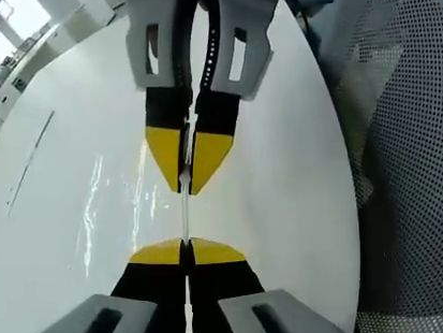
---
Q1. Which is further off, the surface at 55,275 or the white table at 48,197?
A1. white table at 48,197

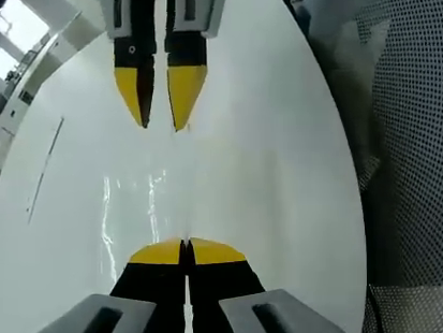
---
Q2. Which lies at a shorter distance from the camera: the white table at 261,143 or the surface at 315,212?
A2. surface at 315,212

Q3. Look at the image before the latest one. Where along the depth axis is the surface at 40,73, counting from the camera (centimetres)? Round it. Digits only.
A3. 80

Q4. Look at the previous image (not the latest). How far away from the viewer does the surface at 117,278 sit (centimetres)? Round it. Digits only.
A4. 20

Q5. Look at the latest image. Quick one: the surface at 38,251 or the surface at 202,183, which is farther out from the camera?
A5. surface at 38,251

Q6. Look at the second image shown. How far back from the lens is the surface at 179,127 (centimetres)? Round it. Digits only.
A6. 17

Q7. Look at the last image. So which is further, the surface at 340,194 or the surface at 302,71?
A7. surface at 302,71

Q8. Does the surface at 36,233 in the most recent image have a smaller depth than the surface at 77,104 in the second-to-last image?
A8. Yes

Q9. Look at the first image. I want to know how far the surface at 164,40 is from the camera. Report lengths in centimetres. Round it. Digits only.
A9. 10

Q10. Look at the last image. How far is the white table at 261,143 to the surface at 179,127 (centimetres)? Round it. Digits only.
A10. 9

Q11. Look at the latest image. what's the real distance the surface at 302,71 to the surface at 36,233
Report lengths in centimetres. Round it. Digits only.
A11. 53

